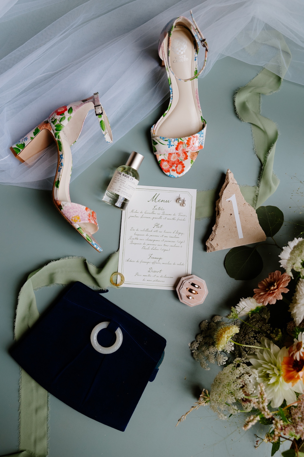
[INFO] the floral print high heel sandal at (182, 98) observed depth: 21.1 in
[INFO] the navy velvet clutch bag at (92, 355) depth (from camera): 19.9 in
[INFO] the white menu card at (157, 237) distance from lens: 21.1 in
[INFO] distance between the navy velvet clutch bag at (92, 355) and the white menu card at (157, 237): 8.4 in
[INFO] pixel (36, 325) range from camera: 20.4 in
